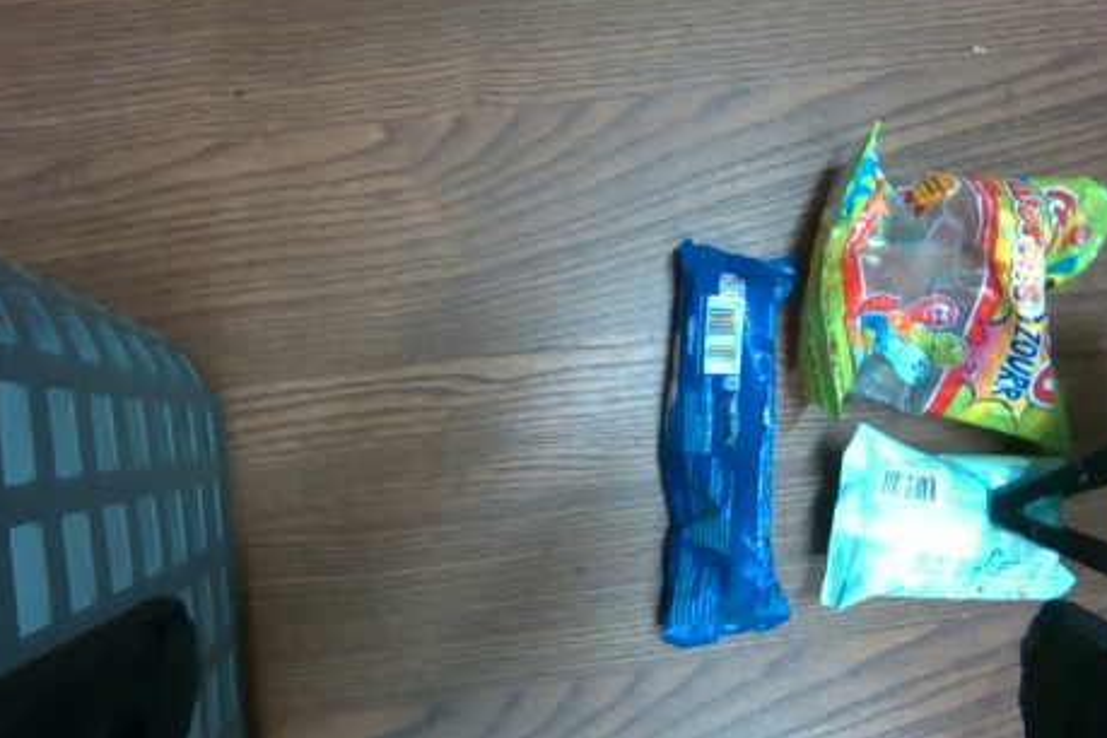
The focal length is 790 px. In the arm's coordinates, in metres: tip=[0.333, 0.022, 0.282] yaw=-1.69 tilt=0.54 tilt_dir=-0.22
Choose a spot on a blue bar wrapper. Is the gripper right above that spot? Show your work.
Blue bar wrapper: pixel (722, 601)
Going straight down, the gripper lands at: (559, 485)
Error right in the picture: about 0.074 m
Error up in the picture: about -0.050 m
Picture right, in the arm's axes = (cos(yaw), sin(yaw)) = (cos(-1.69), sin(-1.69)) = (-0.119, -0.993)
Picture up, in the arm's axes = (-sin(yaw), cos(yaw)) = (0.993, -0.119)
Move = error right * picture right + error up * picture up = 0.074 * (-0.119, -0.993) + (-0.050) * (0.993, -0.119) = (-0.058, -0.068) m
Target = tip + move = (0.333, 0.022) + (-0.058, -0.068) = (0.275, -0.046) m
Distance to move = sqrt((-0.058)^2 + (-0.068)^2) = 0.089 m
Lined up (within 0.02 m)? 0.089 >= 0.02, so no
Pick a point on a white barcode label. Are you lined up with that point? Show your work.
White barcode label: pixel (722, 307)
Going straight down, the gripper lands at: (559, 485)
Error right in the picture: about 0.073 m
Error up in the picture: about 0.084 m
Picture right, in the arm's axes = (cos(yaw), sin(yaw)) = (cos(-1.69), sin(-1.69)) = (-0.119, -0.993)
Picture up, in the arm's axes = (-sin(yaw), cos(yaw)) = (0.993, -0.119)
Move = error right * picture right + error up * picture up = 0.073 * (-0.119, -0.993) + 0.084 * (0.993, -0.119) = (0.075, -0.082) m
Target = tip + move = (0.333, 0.022) + (0.075, -0.082) = (0.408, -0.060) m
Distance to move = sqrt(0.075^2 + (-0.082)^2) = 0.111 m
Lined up (within 0.02 m)? 0.111 >= 0.02, so no
